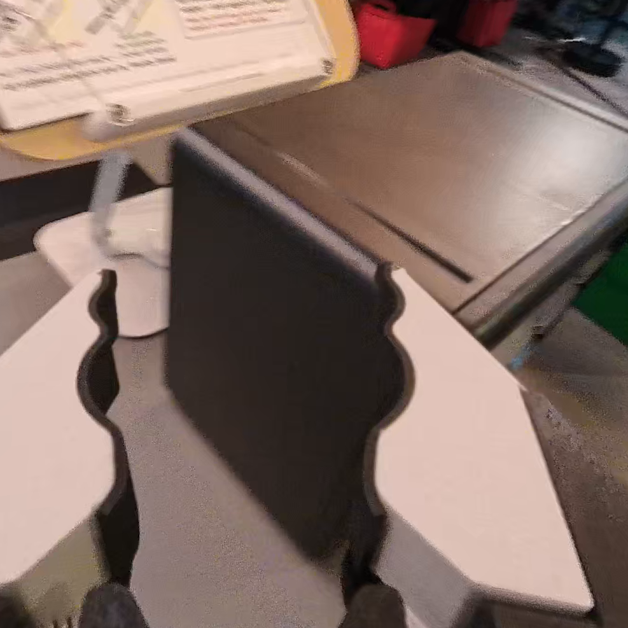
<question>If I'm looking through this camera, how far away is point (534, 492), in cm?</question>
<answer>approximately 8 cm</answer>
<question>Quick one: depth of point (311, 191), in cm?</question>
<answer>approximately 21 cm</answer>
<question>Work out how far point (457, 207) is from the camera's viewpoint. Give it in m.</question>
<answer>approximately 0.22 m</answer>
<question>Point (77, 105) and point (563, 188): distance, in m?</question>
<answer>approximately 0.27 m</answer>
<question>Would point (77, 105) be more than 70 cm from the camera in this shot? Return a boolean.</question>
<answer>false</answer>
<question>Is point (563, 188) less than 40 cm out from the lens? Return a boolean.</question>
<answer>true</answer>
